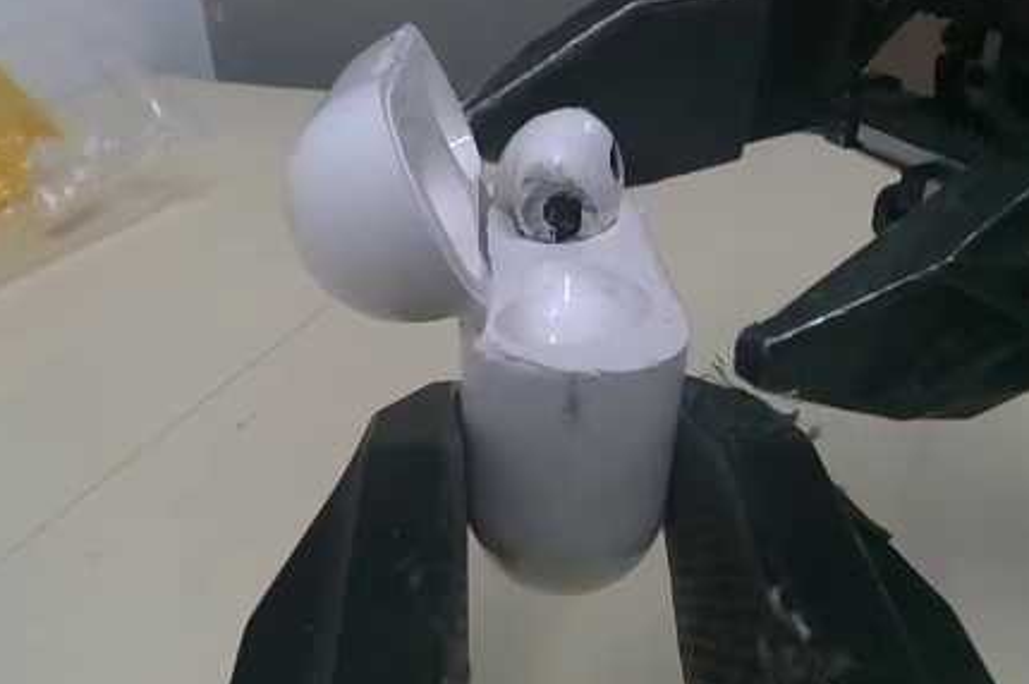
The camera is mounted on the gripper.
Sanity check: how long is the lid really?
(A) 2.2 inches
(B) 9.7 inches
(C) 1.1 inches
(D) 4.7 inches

C

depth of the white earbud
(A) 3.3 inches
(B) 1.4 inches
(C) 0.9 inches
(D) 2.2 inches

A

